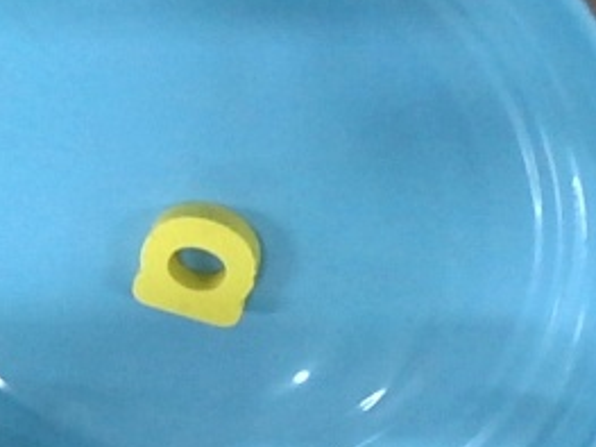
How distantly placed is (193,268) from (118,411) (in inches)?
1.85

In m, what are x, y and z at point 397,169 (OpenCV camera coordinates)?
(0.021, -0.011, 0.180)

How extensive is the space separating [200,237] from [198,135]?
21 millimetres

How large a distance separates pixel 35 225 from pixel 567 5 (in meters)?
0.118

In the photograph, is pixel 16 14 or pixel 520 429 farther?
pixel 520 429

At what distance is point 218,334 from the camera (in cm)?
20.3

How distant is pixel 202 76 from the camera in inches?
6.85

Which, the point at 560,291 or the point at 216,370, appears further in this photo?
the point at 216,370

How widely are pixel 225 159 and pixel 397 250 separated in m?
0.042

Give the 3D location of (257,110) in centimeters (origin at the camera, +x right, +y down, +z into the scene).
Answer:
(-0.8, -2.2, 17.7)

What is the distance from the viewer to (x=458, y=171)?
179mm

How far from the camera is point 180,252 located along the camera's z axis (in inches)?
7.53

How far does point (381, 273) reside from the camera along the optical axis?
193mm

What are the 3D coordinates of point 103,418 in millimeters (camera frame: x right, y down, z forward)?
(-47, 48, 216)

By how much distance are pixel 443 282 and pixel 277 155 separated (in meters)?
0.046

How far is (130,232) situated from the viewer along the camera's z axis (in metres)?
0.192

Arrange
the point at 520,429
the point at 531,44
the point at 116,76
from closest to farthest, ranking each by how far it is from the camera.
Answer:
the point at 531,44, the point at 116,76, the point at 520,429

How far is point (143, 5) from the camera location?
168mm

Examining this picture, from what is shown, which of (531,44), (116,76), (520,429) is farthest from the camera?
(520,429)

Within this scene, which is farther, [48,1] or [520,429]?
[520,429]

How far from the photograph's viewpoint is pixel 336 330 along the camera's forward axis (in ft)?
0.658

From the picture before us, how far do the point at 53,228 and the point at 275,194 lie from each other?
0.160 feet

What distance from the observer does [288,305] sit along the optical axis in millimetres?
198
